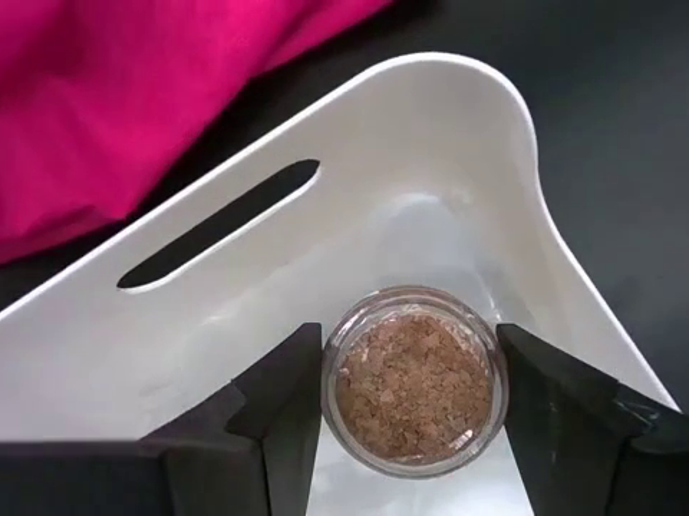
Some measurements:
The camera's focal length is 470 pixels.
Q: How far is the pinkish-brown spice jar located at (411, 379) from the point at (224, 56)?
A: 12.9 centimetres
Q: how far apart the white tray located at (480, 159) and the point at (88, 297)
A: 10.4 centimetres
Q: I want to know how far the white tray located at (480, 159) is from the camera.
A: 12.2 centimetres
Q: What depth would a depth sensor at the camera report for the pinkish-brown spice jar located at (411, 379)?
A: 10.5 centimetres
